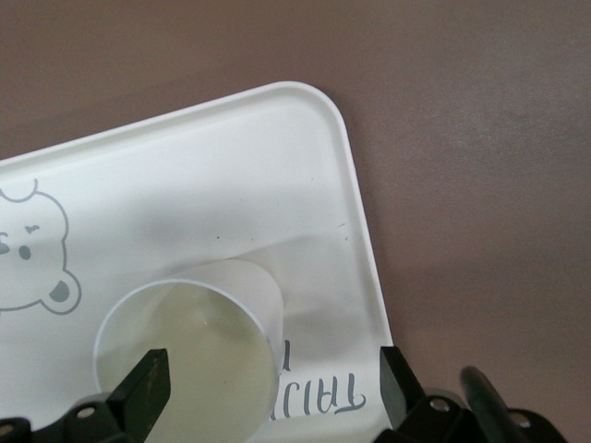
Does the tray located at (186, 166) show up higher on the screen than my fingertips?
Yes.
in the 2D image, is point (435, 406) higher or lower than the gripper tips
In the 2D image, point (435, 406) appears lower than the gripper tips.
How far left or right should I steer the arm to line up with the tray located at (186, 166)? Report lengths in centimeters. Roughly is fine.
Something like 6 centimeters left.
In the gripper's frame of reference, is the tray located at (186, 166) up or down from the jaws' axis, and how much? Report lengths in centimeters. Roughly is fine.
It's 9 centimeters up.
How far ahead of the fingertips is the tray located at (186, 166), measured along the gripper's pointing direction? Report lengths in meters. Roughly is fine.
It's 0.06 meters.
